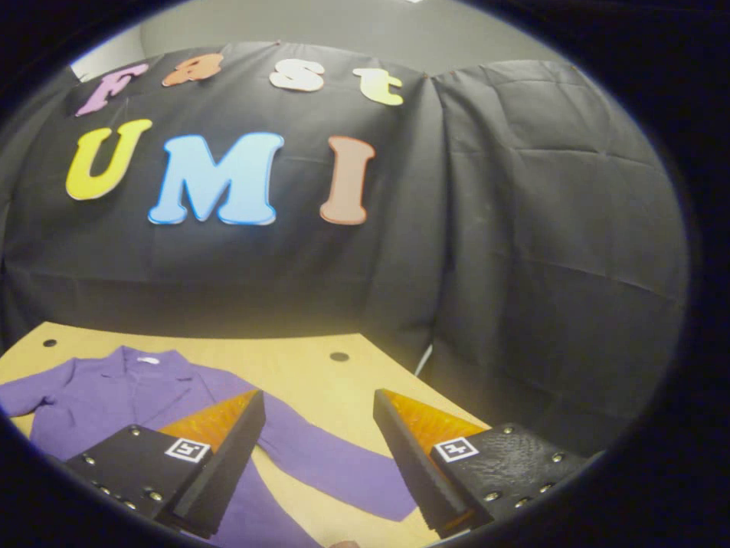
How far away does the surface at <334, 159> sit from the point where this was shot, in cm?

around 65.6 cm

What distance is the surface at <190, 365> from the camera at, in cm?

around 41.3 cm

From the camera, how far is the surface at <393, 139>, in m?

around 0.747 m

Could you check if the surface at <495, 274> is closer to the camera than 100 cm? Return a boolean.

true

